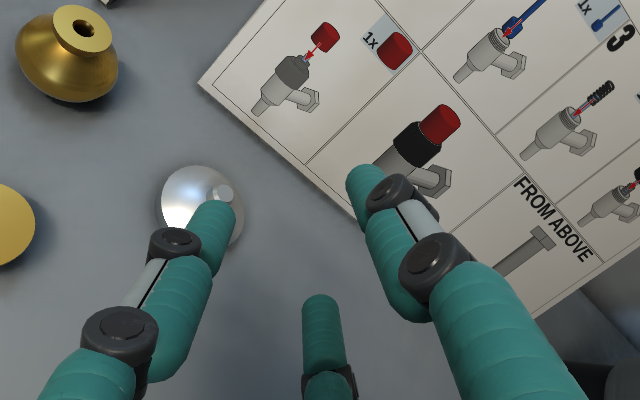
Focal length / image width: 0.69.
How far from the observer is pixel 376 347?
382 millimetres

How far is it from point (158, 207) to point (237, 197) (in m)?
0.057

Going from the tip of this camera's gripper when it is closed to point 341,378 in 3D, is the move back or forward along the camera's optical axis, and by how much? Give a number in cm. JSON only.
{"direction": "back", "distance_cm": 2.0}

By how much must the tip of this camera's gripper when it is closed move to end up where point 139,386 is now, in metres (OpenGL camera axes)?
(-0.031, -0.019, 0.072)

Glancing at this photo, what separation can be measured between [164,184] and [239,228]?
0.194 ft

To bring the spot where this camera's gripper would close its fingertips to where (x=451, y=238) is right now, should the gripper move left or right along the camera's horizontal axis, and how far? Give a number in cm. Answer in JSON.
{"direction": "right", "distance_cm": 3.3}

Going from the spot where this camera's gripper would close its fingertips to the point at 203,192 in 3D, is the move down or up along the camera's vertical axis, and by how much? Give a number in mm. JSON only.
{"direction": "up", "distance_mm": 25}

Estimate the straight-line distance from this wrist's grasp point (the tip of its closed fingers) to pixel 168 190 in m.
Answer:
0.157

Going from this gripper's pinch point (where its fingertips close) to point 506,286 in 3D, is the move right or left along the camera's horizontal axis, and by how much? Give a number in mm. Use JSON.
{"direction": "right", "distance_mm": 40}

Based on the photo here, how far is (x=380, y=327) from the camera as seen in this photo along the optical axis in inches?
15.50

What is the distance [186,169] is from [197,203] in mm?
29

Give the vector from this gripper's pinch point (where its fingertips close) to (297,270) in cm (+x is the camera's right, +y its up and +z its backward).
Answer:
(-1.1, -3.6, -18.9)

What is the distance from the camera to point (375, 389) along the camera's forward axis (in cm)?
36.5

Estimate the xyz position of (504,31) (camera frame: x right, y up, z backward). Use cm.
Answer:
(14.3, 13.1, -34.5)

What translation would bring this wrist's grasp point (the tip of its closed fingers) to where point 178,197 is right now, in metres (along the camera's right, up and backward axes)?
(-0.085, 0.022, -0.124)

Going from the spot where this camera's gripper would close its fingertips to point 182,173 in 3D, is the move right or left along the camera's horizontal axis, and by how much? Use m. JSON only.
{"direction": "left", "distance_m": 0.086}

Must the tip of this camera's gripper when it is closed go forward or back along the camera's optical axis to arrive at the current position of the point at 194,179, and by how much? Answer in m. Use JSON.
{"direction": "forward", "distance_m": 0.135}

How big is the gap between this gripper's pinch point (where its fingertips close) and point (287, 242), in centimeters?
19.4

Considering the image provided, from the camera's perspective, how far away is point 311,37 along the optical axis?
337 millimetres

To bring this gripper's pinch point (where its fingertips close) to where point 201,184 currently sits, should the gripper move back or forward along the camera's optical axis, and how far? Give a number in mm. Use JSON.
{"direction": "forward", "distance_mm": 133}
